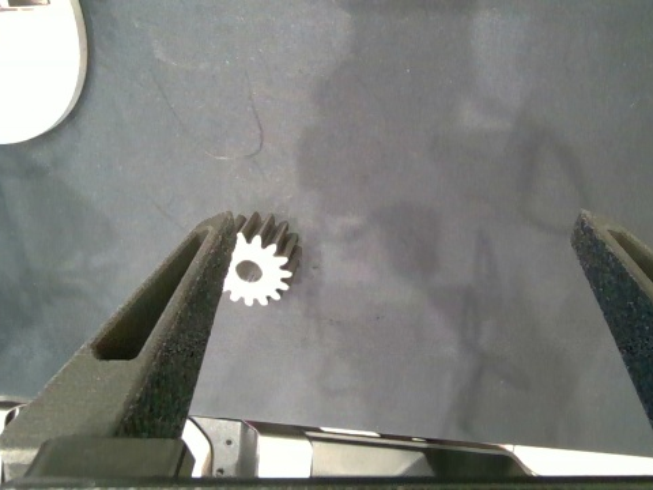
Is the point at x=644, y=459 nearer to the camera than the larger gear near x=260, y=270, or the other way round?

The larger gear near x=260, y=270

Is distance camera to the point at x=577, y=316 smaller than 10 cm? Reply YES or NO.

NO

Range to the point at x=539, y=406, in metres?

0.323 m

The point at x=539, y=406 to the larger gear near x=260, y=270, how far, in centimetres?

23.5 cm

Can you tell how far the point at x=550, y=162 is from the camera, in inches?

9.2 in

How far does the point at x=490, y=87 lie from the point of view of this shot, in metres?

0.221 m

